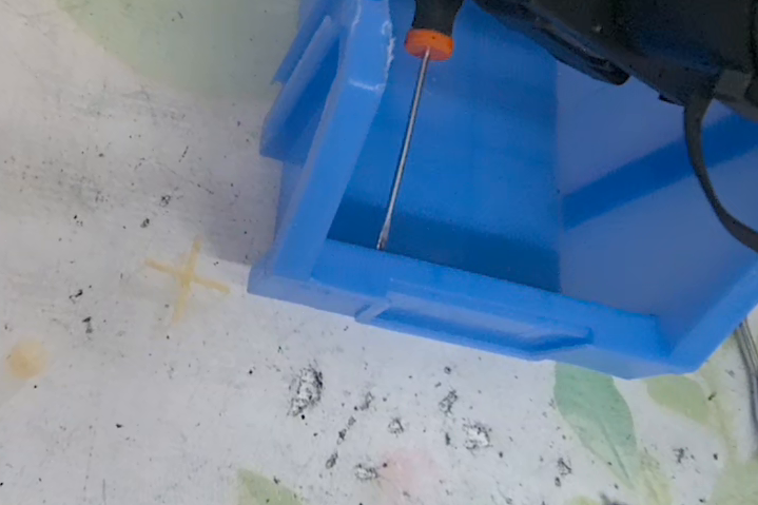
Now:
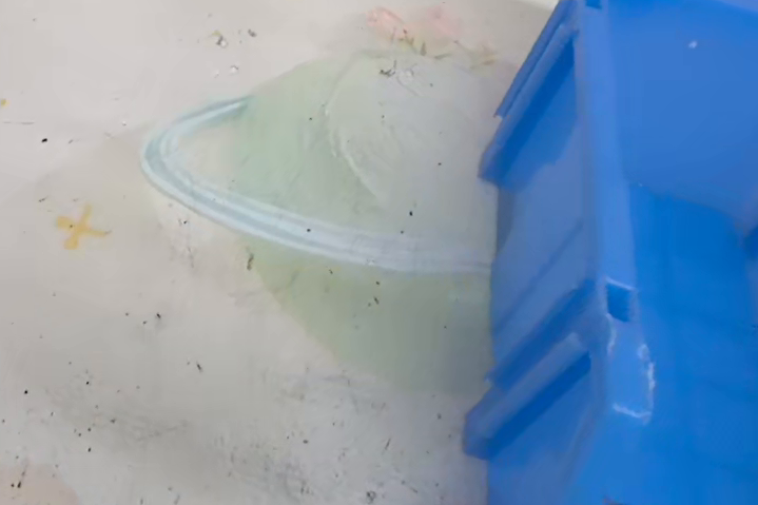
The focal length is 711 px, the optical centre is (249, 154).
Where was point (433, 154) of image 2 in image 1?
out of view
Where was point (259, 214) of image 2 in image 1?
out of view
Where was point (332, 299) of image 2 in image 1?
[132, 16]
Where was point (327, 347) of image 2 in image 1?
[125, 64]
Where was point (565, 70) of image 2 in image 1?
out of view
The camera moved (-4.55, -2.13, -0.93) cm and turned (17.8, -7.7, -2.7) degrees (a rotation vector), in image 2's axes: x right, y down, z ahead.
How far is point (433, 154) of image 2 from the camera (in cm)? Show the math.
Same point in image 1: out of view, so can't triangulate
Estimated depth: about 37.9 cm
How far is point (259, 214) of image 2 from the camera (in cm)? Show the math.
Same point in image 1: out of view, so can't triangulate
Estimated depth: about 34.2 cm
